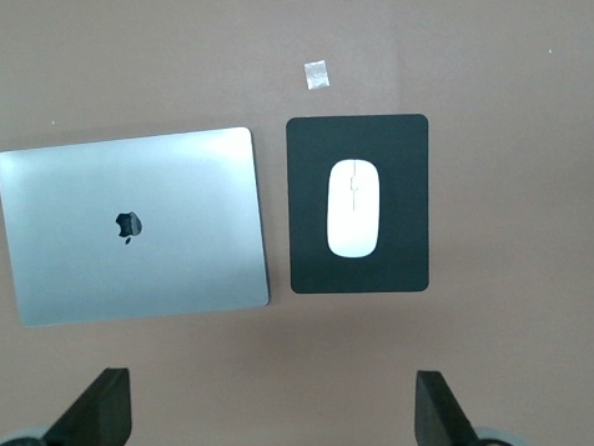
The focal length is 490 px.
**How far apart are the surface at [335, 128] and the surface at [462, 290] in real space, point to point? In centimeters, please.**
24.2 centimetres

**Range to the surface at [509, 221]? In centimeters, please.**
55.7 centimetres

**Let me know whether the surface at [144, 78] is farther from the camera than 140 centimetres.**
no

**Any idea how far the surface at [144, 78] is from the surface at [1, 64]? In centimeters, please.**
16.9 centimetres

**Kindly provide the distance between the surface at [338, 86] and the surface at [511, 63]. In centimeters, please.**
19.6 centimetres

**Report the depth value at the surface at [335, 128]. In centimeters, please.**
55.0 centimetres

